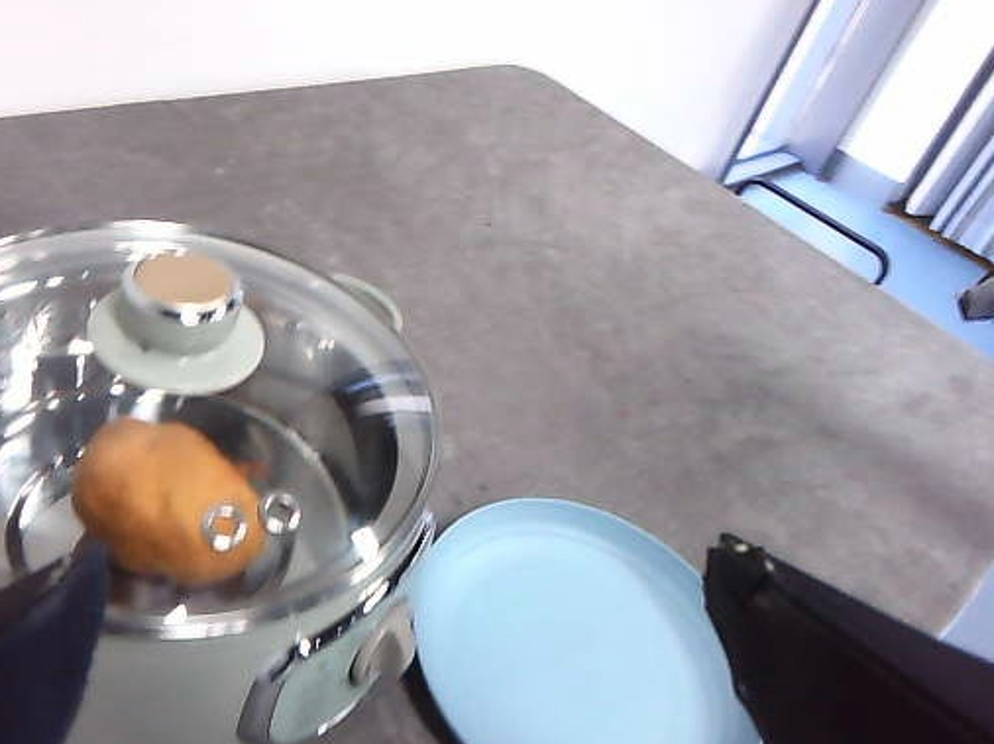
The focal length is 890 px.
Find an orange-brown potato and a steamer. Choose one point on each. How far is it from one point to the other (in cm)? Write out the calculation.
Orange-brown potato: pixel (164, 499), depth: about 38.0 cm
Steamer: pixel (164, 721), depth: about 33.3 cm
Gap in the image plane: about 7.8 cm
Depth gap = 38.0 - 33.3 = 4.7 cm
Distance = sqrt(gap in the image plane^2 + depth gap^2) = sqrt(7.8^2 + 4.7^2) = 9.1 cm
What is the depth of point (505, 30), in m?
1.162
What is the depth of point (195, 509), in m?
0.382
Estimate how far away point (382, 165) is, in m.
0.882
